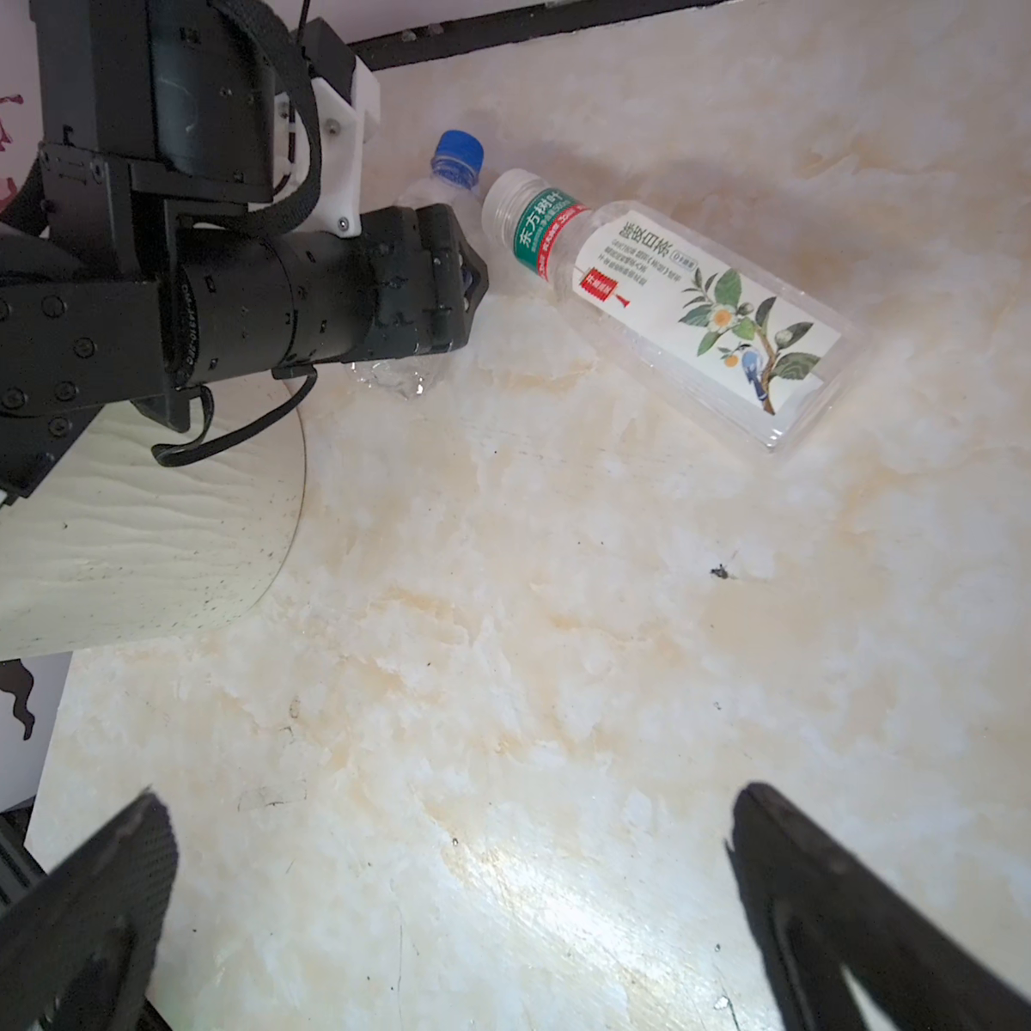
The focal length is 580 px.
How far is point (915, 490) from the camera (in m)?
0.252
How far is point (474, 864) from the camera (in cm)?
32.7
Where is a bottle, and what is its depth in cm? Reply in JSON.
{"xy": [735, 345], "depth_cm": 23.9}
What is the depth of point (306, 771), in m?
0.397
